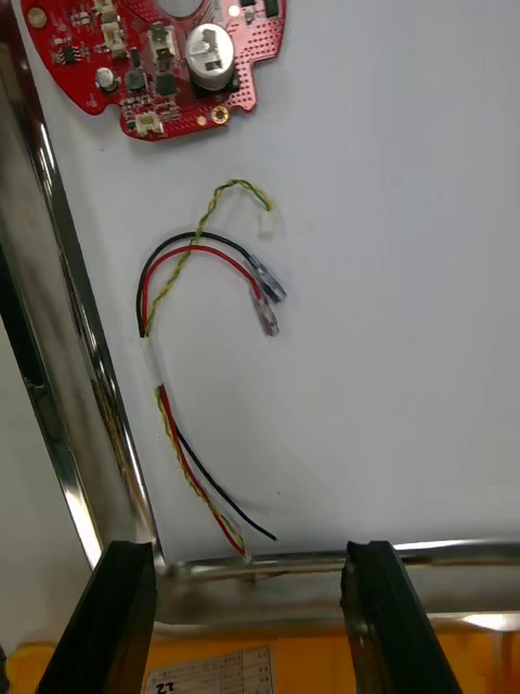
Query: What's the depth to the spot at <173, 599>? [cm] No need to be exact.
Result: 22 cm
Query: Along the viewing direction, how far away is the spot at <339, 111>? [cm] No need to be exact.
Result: 16 cm
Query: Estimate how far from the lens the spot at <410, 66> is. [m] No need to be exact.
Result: 0.15 m
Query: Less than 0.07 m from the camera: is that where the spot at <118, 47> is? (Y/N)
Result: N
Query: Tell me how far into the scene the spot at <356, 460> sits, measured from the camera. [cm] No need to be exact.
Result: 20 cm
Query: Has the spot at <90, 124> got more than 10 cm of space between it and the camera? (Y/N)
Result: Y
